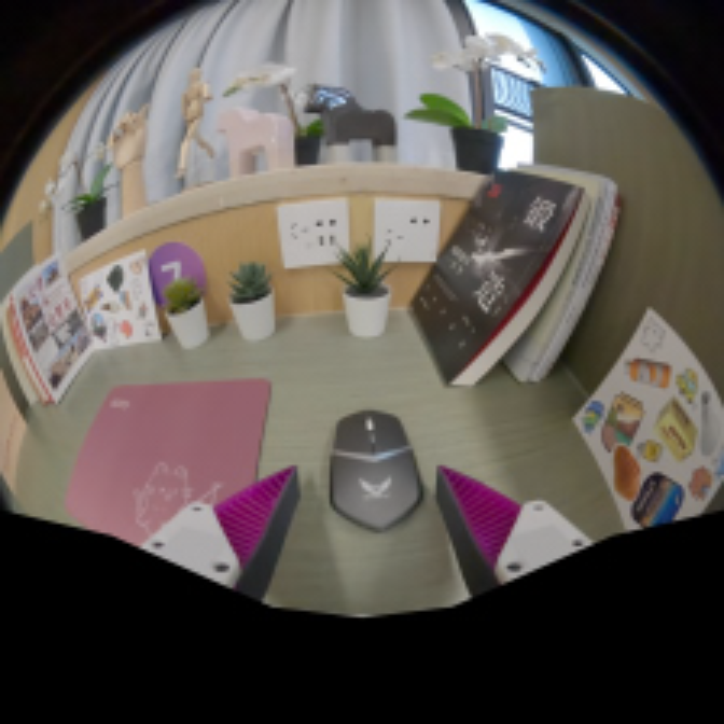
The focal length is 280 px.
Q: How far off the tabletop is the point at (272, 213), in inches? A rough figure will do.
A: Relative to the tabletop, the height of the point at (272, 213) is 6 in.
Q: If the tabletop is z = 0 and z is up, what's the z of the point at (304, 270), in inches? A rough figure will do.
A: The point at (304, 270) is 3 in above the tabletop.
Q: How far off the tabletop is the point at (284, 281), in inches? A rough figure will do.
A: Measured up from the tabletop, the point at (284, 281) is at 2 in.
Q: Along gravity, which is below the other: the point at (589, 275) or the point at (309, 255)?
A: Of the point at (589, 275) and the point at (309, 255), the point at (309, 255) is lower.
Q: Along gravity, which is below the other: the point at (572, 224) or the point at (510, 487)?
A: The one that's lower is the point at (510, 487).
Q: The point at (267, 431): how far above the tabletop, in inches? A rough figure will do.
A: The point at (267, 431) is 0 in above the tabletop.
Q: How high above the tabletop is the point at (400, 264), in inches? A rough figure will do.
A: Relative to the tabletop, the height of the point at (400, 264) is 3 in.
